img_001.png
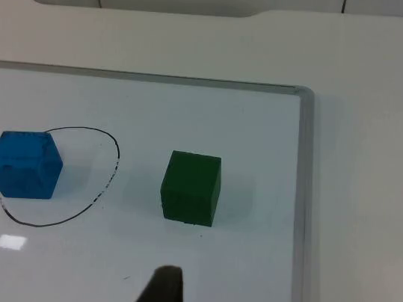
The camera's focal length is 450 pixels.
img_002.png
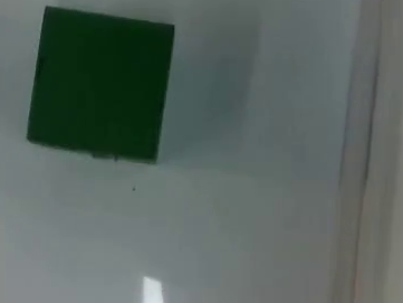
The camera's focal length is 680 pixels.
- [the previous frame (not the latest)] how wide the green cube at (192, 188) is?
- About 2.2 inches.
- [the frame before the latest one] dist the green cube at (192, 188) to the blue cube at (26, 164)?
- About 6.3 inches.
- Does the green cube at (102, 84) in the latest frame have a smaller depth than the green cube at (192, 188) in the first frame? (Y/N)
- Y.
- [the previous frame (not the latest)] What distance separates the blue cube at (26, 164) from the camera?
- About 16.9 inches.
